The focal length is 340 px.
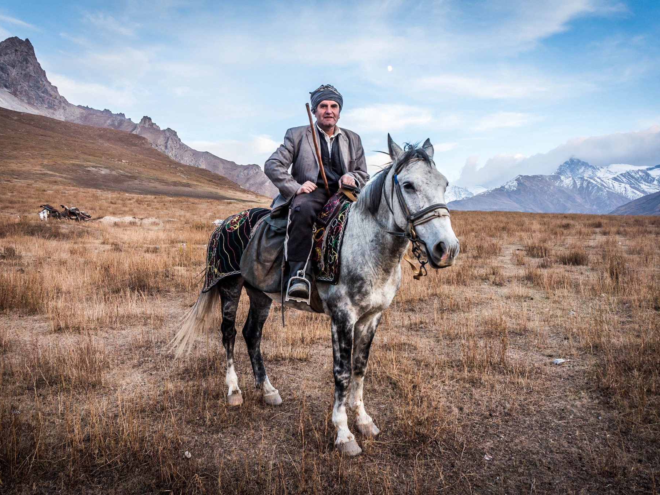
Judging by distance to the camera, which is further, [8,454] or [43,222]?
[43,222]

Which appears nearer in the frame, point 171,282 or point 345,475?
point 345,475

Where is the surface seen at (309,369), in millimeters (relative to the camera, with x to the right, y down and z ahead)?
(-283, 1674, 4652)

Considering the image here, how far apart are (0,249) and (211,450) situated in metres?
11.2

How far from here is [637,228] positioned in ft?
62.3

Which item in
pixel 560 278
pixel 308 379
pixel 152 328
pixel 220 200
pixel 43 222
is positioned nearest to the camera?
pixel 308 379

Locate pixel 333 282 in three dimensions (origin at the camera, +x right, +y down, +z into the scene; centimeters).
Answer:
(3, 32, 315)

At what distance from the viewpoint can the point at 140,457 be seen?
112 inches

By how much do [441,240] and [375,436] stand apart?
215cm

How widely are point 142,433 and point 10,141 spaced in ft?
328

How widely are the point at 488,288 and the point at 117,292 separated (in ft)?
28.6

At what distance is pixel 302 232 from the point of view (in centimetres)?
327

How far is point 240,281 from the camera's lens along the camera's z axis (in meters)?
4.18

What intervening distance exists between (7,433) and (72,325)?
3.27 m

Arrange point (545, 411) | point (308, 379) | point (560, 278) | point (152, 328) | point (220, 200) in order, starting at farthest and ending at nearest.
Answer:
point (220, 200), point (560, 278), point (152, 328), point (308, 379), point (545, 411)

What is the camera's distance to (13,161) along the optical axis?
55.8 metres

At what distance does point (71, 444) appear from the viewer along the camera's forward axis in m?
2.92

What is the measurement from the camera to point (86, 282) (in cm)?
772

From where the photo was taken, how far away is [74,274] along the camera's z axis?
8069 millimetres

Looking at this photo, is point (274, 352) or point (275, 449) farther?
point (274, 352)

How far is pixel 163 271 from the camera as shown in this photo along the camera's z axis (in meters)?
8.89

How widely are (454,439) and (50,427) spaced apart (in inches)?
152

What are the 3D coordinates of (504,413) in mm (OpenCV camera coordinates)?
(1813, 1723, 3568)
